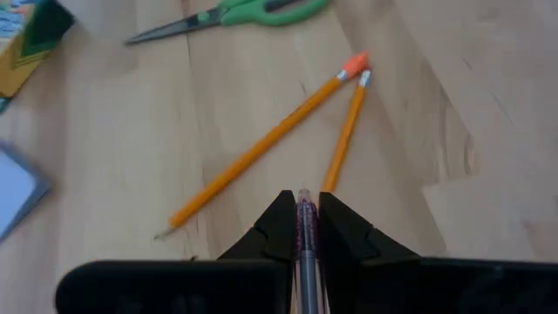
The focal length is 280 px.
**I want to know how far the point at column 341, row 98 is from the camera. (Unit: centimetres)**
21.3

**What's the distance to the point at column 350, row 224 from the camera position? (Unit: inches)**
3.1

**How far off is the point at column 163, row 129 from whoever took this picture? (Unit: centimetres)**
22.1

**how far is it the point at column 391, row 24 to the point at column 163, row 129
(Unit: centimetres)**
20.4

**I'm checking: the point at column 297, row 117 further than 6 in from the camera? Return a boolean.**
True

